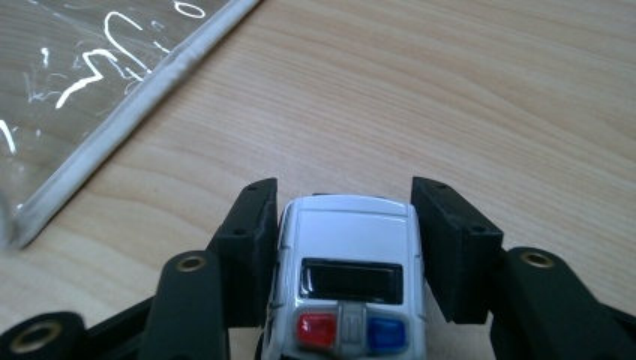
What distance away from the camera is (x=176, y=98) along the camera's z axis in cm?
15.2

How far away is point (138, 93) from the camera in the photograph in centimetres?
15.0

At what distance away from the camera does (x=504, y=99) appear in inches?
5.87

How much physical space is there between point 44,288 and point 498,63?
211 mm

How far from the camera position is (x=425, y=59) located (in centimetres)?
16.3

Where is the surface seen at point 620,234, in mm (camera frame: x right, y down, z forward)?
(108, 20, 116)

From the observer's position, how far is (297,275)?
0.067m

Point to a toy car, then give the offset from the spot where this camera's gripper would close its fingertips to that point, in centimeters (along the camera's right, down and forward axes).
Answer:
(348, 282), offset (-0.2, 1.4, -4.6)

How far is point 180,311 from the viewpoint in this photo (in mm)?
51

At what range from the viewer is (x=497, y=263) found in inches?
2.61

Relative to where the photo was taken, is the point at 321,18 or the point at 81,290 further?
the point at 321,18

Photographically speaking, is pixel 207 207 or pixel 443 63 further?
pixel 443 63

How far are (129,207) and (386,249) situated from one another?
101 millimetres

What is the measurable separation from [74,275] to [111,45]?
122 millimetres

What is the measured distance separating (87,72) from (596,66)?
0.252m

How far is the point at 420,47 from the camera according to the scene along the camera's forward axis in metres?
0.168

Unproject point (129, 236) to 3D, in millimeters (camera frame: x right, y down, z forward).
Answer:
(-68, 21, 118)

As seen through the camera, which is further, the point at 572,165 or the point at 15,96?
the point at 15,96
